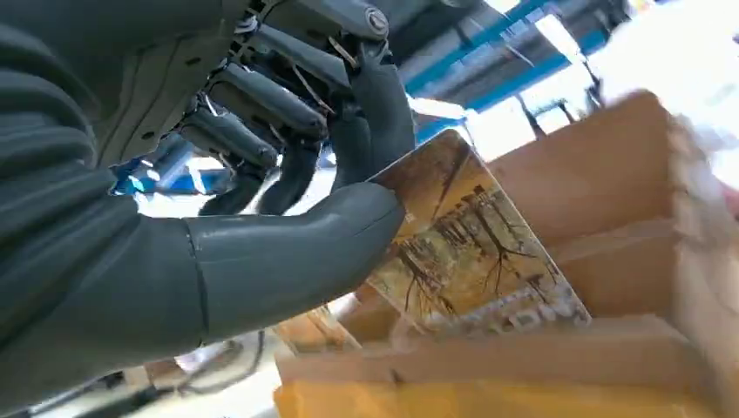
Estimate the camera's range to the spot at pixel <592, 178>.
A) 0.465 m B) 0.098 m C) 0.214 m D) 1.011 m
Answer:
C
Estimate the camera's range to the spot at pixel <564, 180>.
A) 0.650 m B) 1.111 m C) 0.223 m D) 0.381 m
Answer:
C
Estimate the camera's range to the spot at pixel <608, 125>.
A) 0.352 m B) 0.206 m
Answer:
B
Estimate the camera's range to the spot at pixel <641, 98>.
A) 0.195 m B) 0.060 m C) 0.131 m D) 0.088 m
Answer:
A
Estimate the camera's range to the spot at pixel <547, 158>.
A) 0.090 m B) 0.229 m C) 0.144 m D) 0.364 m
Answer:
B
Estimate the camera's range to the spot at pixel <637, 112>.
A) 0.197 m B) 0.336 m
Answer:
A
